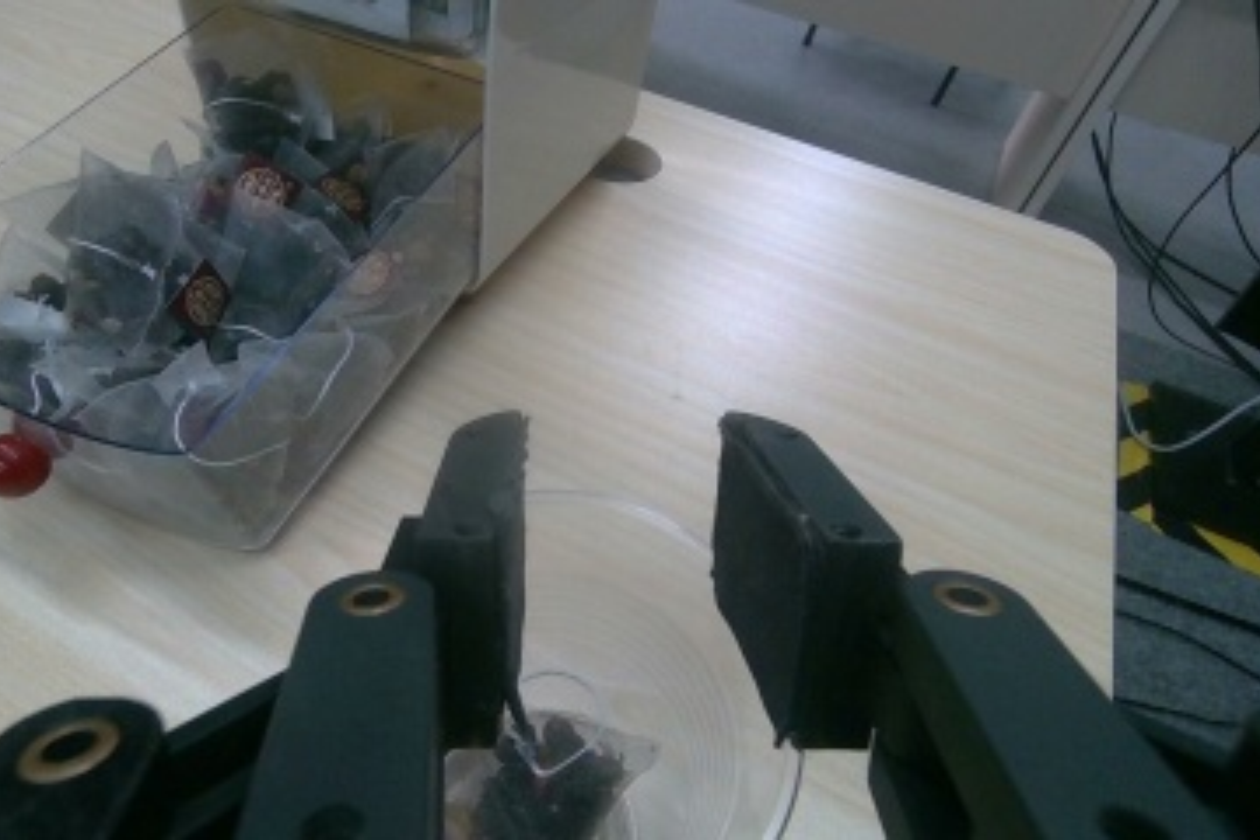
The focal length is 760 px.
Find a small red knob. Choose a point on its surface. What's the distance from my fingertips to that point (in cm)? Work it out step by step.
Where the fingertips would meet: at (611, 464), depth ≈ 11.2 cm
Small red knob: at (8, 463), depth ≈ 19.8 cm
Ahead = object depth - fingertip depth = 19.8 - 11.2 = 8.6 cm
Right of the fingertips ≈ -15.1 cm
Down from the fingertips ≈ 0.5 cm
Straight-line distance = √(ahead² + right² + down²) = √(8.6² + (-15.1)² + 0.5²) = 17.4 cm
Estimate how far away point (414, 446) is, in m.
0.257
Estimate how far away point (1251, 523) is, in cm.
112.7
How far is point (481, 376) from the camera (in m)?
0.283
